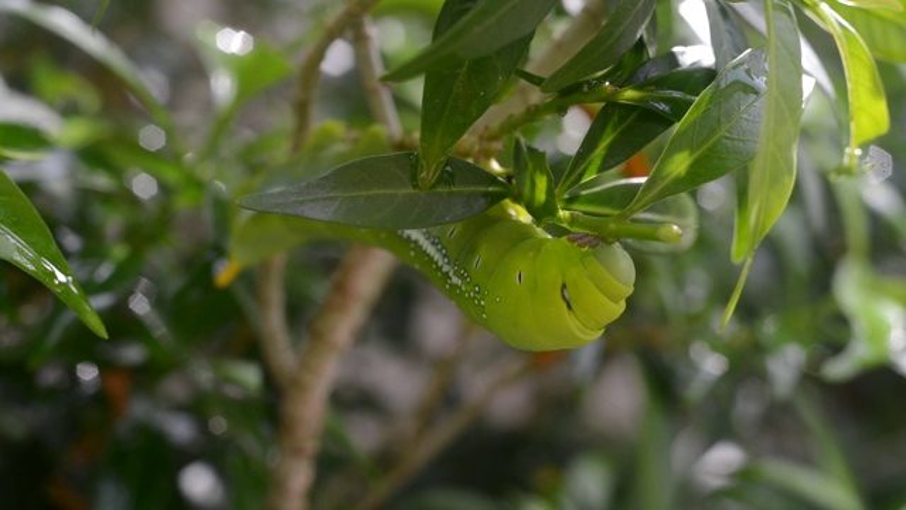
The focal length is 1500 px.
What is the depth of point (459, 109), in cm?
18.4
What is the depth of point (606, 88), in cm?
19.2
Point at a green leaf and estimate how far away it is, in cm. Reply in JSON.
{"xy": [387, 196], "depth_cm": 18.9}
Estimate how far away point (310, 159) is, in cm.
23.8
